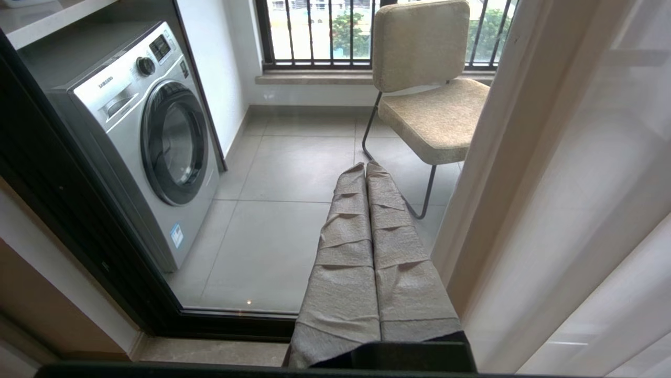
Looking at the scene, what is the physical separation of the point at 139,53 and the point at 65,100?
31.7 cm

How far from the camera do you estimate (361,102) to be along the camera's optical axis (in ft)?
6.907

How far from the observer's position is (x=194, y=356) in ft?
3.753

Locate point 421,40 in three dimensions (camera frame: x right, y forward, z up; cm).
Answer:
(38.6, 156.7, 72.4)

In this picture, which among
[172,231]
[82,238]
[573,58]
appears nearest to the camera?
[573,58]

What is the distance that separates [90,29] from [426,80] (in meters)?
1.414

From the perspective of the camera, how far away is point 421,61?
162.4cm

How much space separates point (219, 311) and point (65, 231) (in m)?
0.550

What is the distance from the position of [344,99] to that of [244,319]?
4.698 feet

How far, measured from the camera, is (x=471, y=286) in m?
0.588

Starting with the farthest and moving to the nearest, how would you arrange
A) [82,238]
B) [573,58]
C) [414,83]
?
1. [414,83]
2. [82,238]
3. [573,58]

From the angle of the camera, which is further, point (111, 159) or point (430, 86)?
point (430, 86)

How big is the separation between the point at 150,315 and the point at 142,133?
0.607 meters

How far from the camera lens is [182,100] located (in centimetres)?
128.9

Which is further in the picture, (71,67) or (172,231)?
(172,231)

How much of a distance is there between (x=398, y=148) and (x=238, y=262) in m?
1.079

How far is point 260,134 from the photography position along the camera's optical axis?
80.86 inches

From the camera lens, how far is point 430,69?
166.9cm

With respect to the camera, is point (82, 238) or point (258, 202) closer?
point (82, 238)

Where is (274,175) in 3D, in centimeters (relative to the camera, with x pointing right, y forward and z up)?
(-34.6, 181.0, 10.2)

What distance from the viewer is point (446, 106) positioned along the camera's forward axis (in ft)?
5.171

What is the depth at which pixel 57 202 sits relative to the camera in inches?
30.81

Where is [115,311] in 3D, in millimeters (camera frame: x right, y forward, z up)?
(-691, 1027, -356)
